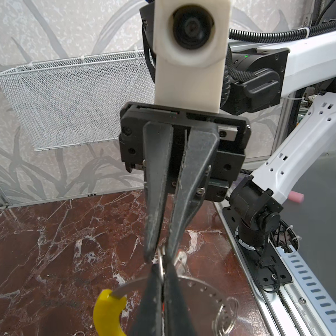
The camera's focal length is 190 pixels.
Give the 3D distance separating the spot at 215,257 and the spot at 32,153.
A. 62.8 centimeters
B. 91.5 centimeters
A
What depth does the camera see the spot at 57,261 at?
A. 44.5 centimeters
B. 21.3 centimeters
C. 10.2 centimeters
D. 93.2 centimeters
A
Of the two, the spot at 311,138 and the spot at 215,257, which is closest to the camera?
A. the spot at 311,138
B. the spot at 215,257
A
